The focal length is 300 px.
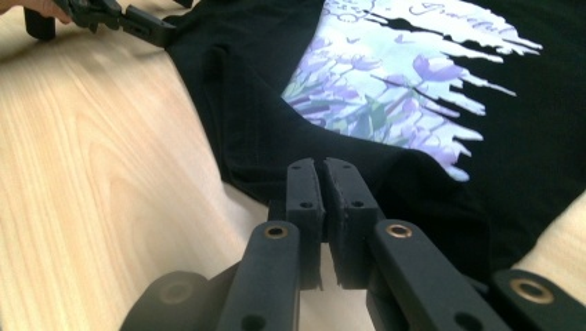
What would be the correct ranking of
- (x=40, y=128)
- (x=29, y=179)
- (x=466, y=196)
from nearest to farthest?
(x=466, y=196) < (x=29, y=179) < (x=40, y=128)

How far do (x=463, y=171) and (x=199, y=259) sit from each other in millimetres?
148

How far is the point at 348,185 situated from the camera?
0.088 meters

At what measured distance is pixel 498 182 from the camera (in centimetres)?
15.8

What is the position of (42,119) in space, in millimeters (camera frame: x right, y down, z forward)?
(-195, -36, 232)

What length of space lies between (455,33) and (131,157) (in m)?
0.265

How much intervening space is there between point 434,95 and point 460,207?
0.095 meters

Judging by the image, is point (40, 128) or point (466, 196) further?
point (40, 128)

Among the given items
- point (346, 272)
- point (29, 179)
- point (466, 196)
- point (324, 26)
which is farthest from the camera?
point (324, 26)

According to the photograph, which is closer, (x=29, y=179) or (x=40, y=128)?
(x=29, y=179)

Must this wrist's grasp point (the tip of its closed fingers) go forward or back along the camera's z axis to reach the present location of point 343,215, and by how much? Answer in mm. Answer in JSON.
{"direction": "back", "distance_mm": 36}

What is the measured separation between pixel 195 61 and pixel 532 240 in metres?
0.256

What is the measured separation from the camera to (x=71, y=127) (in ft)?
0.730

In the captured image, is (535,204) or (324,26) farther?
(324,26)

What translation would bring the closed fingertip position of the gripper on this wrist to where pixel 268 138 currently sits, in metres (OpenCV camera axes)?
(-0.024, -0.023, 0.076)

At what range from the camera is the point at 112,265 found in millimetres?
153

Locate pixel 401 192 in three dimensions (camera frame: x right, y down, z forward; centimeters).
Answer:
(5.4, 1.4, 15.0)

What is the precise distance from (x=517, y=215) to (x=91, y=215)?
22.7 cm

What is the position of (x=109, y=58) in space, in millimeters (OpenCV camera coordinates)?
(-170, -100, 278)

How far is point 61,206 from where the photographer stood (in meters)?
0.179

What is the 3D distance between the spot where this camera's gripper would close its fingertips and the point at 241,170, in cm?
7.4

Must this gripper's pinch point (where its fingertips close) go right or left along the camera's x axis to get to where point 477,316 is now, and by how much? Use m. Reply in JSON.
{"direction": "right", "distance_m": 0.020}

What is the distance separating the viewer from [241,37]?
26.7 centimetres

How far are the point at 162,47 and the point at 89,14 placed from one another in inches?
2.31

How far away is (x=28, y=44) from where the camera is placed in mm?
309

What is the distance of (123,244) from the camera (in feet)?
0.523

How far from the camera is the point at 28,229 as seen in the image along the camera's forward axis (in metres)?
0.171
